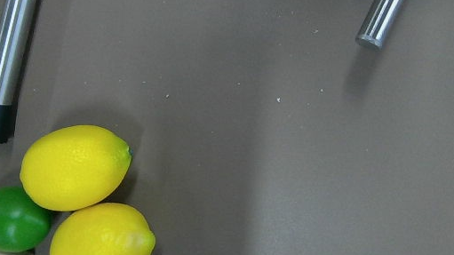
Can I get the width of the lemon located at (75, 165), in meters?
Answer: 0.08 m.
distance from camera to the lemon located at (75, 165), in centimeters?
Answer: 31 cm.
